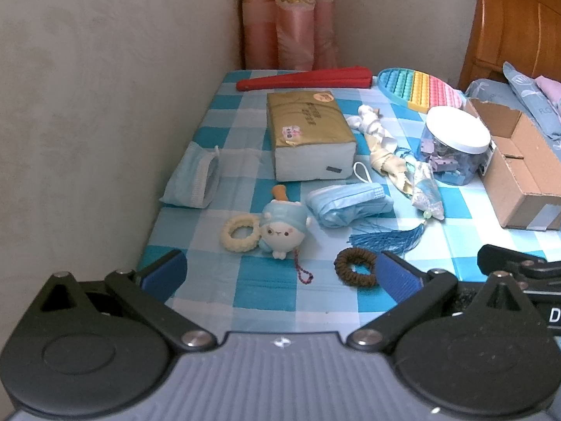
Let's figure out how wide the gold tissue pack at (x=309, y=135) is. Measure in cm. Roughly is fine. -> 9 centimeters
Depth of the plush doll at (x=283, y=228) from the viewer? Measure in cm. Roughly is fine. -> 25 centimeters
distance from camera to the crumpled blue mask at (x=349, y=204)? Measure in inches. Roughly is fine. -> 11 inches
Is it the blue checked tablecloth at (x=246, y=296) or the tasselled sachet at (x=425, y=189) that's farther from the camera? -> the tasselled sachet
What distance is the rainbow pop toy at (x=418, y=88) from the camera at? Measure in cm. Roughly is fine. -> 54 centimeters
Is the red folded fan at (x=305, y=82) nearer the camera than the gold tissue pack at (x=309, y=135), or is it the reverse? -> the gold tissue pack
